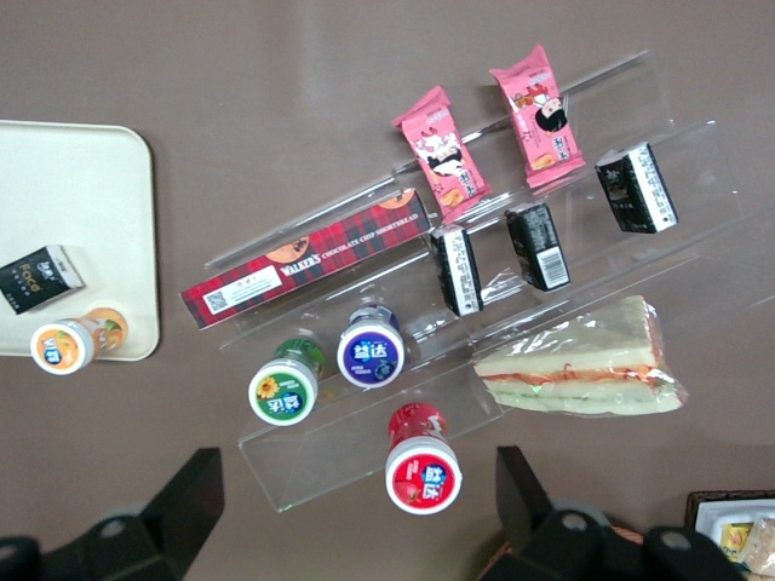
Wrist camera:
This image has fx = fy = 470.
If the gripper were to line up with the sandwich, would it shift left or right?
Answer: right
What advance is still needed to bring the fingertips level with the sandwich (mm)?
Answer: 179 mm
